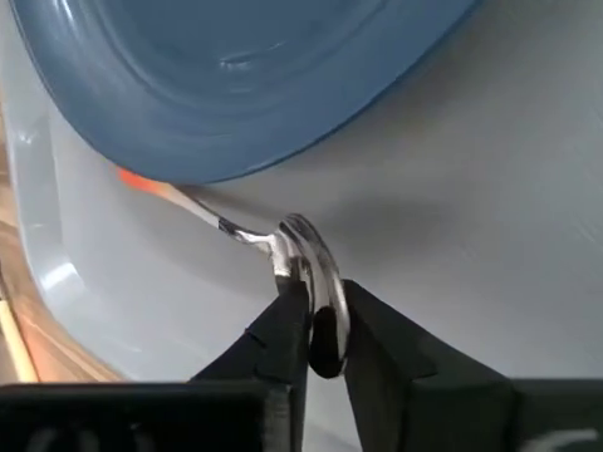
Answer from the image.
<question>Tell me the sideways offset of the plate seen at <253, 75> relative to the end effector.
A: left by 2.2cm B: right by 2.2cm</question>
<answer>A</answer>
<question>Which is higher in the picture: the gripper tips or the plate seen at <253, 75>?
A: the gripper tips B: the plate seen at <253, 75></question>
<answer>B</answer>
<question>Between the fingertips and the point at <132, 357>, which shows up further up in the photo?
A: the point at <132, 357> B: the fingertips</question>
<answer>B</answer>
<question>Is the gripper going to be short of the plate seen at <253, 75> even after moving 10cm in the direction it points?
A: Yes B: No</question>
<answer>B</answer>
